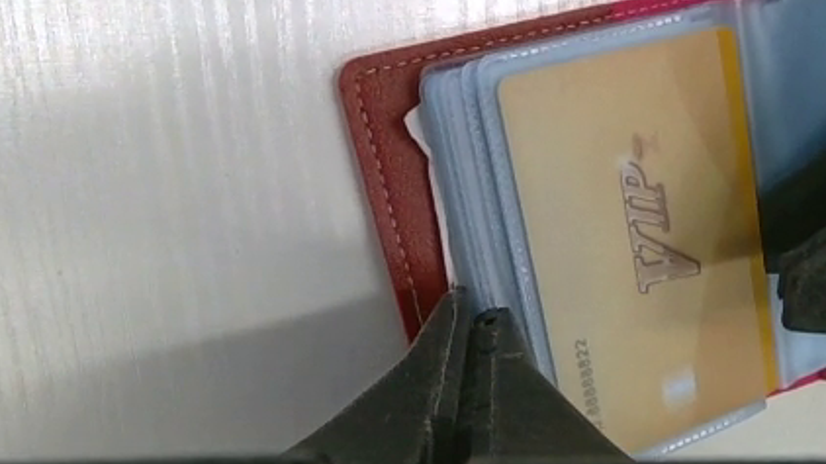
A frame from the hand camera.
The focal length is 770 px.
1. How far ahead of the fingertips, in the direction they point, is the gold-tan rectangular card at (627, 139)? Measure in cm.
~3.2 centimeters
2. Would you say the gold-tan rectangular card is left or right of the gripper?
right
